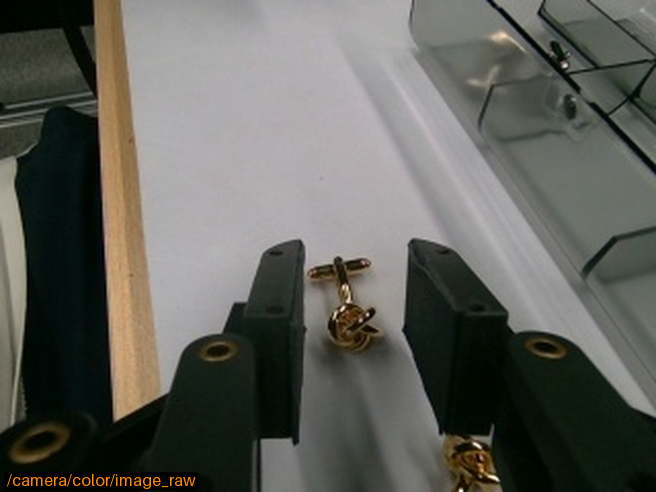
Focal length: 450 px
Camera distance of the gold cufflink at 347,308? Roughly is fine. 102 millimeters
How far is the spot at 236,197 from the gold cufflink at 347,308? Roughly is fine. 59 millimeters
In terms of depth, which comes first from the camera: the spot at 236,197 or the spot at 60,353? the spot at 236,197
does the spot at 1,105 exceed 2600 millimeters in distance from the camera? no
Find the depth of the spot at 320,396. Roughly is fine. 106 millimeters
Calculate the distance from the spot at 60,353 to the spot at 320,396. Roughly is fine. 136 millimeters
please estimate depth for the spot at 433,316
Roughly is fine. 78 millimeters
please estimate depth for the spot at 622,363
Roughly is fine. 114 millimeters
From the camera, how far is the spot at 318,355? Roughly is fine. 110 millimeters
